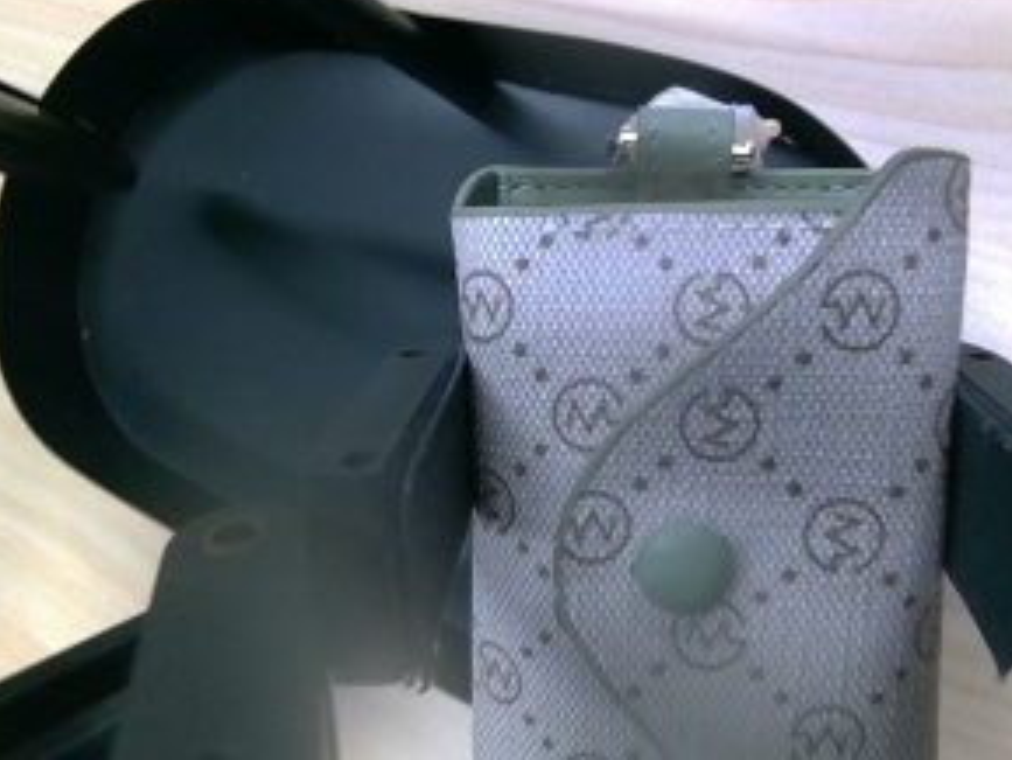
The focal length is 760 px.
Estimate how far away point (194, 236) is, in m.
0.26
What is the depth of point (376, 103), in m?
0.23
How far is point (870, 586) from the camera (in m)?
0.07
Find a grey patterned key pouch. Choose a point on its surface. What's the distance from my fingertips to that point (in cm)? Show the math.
Where the fingertips would meet: at (678, 397), depth: about 11.2 cm
Grey patterned key pouch: at (709, 309), depth: about 7.3 cm
Ahead = object depth - fingertip depth = 7.3 - 11.2 = -3.9 cm
Right of the fingertips: about 0.0 cm
Down from the fingertips: about -1.1 cm
Distance = sqrt(ahead^2 + right^2 + down^2) = sqrt((-3.9)^2 + 0.0^2 + (-1.1)^2) = 4.1 cm
